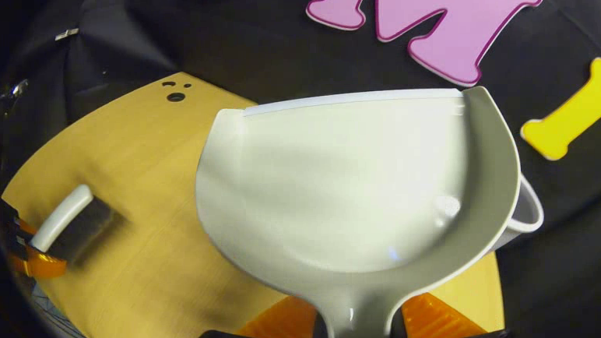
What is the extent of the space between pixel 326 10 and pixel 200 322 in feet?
2.019

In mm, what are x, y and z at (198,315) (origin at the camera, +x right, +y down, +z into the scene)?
(-150, 211, 255)

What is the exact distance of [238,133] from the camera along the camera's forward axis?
184 millimetres

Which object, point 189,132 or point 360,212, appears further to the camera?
point 189,132

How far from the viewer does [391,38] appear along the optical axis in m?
0.387

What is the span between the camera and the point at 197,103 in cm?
61.8

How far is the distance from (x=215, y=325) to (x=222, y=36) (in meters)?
0.694

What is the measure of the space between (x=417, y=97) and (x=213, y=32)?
635mm

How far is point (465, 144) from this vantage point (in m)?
0.139

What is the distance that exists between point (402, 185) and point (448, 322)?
100mm

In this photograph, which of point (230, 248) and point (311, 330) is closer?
point (311, 330)

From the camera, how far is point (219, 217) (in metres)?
0.146

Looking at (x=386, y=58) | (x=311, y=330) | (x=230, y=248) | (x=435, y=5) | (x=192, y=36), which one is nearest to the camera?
(x=311, y=330)

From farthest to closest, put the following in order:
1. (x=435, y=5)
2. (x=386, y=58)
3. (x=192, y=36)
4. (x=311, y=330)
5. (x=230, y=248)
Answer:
(x=192, y=36) > (x=386, y=58) > (x=435, y=5) > (x=230, y=248) > (x=311, y=330)

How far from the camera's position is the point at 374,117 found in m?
0.160

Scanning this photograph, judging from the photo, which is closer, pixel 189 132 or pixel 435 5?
pixel 435 5

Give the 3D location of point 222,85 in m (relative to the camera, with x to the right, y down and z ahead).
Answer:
(-0.245, -0.276, 0.681)

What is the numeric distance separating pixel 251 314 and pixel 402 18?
58.9 centimetres

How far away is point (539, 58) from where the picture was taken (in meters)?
0.254

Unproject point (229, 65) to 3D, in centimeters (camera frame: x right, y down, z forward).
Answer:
(-21.2, -31.9, 61.7)

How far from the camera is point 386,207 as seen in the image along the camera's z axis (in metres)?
0.147

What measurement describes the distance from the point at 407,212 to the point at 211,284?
0.951 feet

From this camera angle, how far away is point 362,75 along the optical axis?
0.479 metres
